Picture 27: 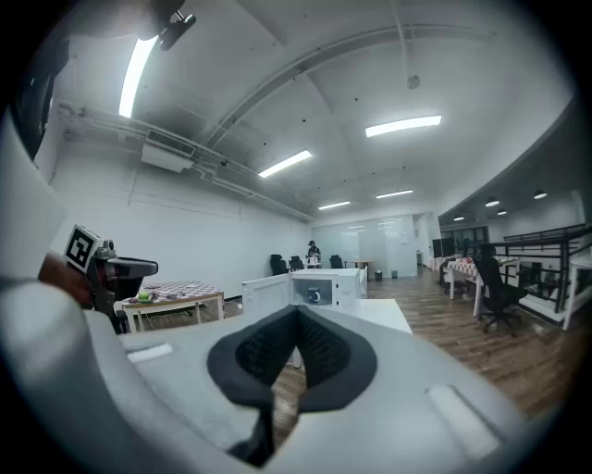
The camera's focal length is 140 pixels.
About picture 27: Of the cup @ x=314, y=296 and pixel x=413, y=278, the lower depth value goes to the cup @ x=314, y=296.
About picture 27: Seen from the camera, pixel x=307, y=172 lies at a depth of 4.5 metres.
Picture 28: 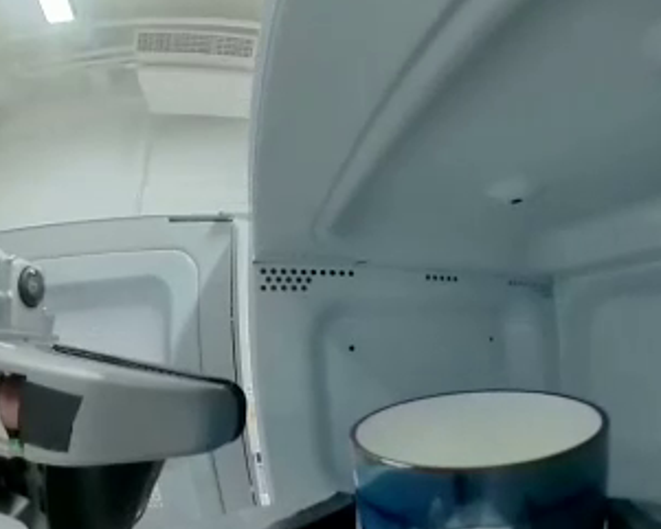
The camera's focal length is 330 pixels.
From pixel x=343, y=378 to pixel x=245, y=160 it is 3.4 metres.
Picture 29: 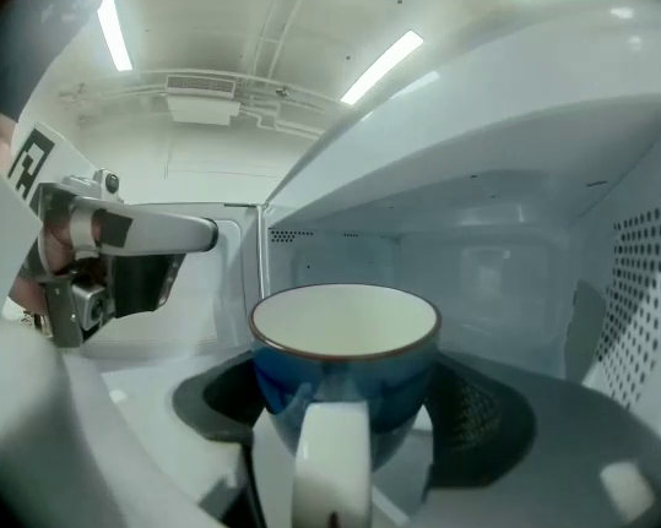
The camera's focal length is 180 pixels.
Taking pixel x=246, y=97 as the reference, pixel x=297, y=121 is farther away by 0.7 metres.
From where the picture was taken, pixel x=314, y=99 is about 2.4 metres away.
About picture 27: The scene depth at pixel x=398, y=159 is 3.6 metres.
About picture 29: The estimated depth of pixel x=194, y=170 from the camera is 2.4 metres.
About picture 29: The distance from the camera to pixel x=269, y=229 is 0.2 metres.
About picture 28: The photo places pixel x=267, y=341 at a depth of 0.2 metres.
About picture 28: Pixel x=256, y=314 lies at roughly 0.2 metres from the camera.
